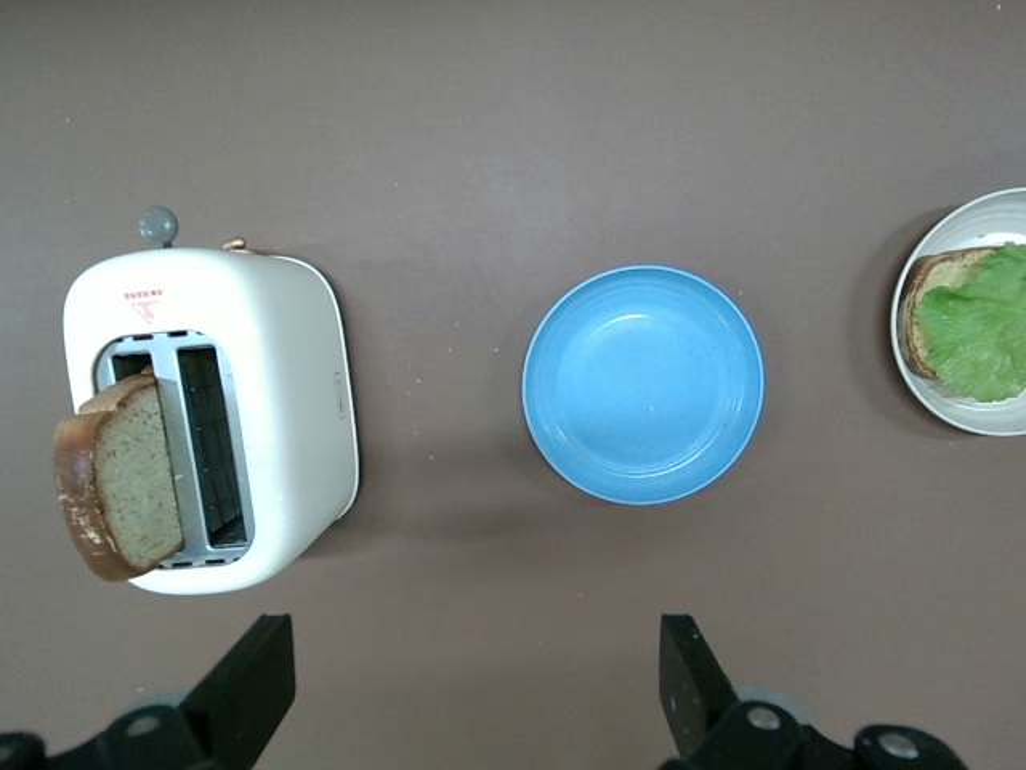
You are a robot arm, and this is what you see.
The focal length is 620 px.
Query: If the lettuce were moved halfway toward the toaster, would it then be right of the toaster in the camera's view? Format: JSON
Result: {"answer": "yes"}
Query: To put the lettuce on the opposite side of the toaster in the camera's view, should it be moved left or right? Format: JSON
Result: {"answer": "left"}
